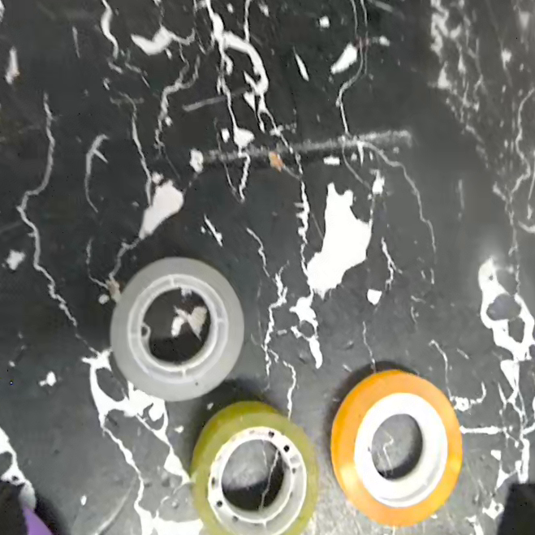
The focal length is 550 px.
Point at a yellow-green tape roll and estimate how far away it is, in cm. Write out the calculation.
Position in the image: (253, 532)
Endpoints: (193, 479), (317, 479)
Size in pixels = 317 - 193 = 124 px
Real size ≈ 4.4 cm
Distance = focal length × real size / size in pixels = 550 × 4.4 / 124 = 19.5 cm
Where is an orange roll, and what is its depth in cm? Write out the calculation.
Position in the image: (399, 502)
Endpoints: (331, 448), (461, 448)
Size in pixels = 461 - 331 = 130 px
Real size ≈ 5.4 cm
Distance = focal length × real size / size in pixels = 550 × 5.4 / 130 = 22.8 cm
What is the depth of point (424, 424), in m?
0.219
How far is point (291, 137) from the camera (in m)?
0.226
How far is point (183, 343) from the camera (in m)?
0.207
